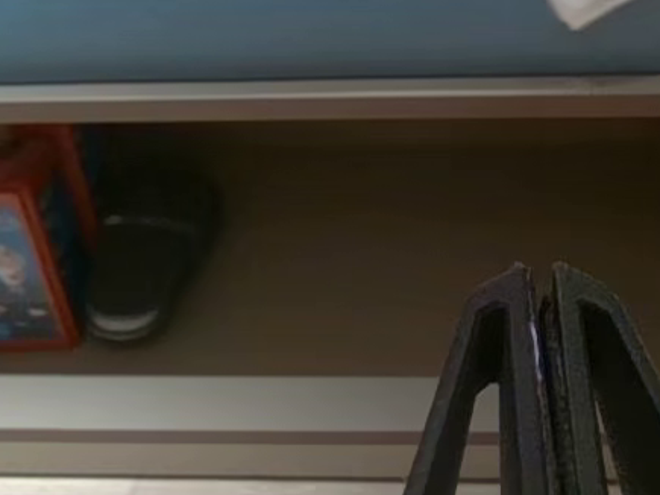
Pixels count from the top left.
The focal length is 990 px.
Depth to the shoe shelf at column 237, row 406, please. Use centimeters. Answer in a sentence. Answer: Measured from the camera, the shoe shelf at column 237, row 406 is 97.1 cm away.
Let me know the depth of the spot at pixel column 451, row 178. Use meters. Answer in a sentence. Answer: Looking through the camera, the spot at pixel column 451, row 178 is about 1.213 m away.
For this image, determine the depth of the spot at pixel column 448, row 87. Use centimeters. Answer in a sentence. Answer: The distance between the lens and the spot at pixel column 448, row 87 is 71.0 cm.
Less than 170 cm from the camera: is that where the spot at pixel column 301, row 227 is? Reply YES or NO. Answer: YES
